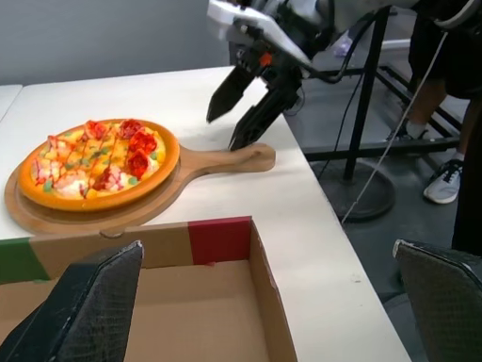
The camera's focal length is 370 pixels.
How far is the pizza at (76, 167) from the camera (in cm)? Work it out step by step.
Physical size ≈ 15.2 cm
Endpoints: (20, 185), (164, 140)
Size in the image = √((164 − 20)² + (185 − 140)²) = 151 px
Depth = focal length × physical size ÷ size in the image = 370 × 15.2 ÷ 151 = 37.2 cm
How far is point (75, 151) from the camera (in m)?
0.400
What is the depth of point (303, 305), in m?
0.285
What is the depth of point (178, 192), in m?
0.384
